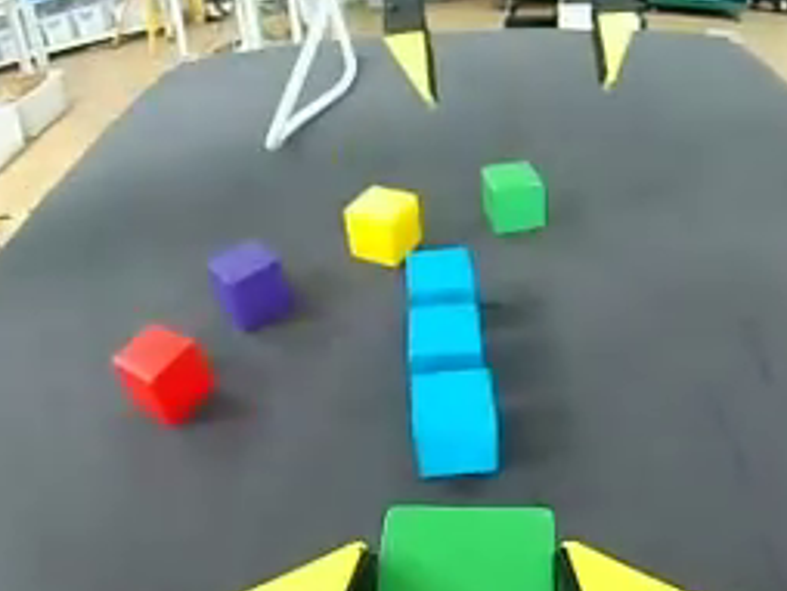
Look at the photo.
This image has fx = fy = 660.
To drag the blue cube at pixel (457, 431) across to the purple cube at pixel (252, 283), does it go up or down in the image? up
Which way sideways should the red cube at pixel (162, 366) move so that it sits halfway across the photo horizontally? right
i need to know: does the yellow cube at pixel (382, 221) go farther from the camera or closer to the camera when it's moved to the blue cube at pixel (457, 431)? closer
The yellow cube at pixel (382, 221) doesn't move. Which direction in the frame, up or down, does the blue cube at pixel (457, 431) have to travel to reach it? up
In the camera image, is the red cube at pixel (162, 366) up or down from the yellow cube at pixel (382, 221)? down
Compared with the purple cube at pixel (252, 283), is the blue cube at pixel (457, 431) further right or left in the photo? right
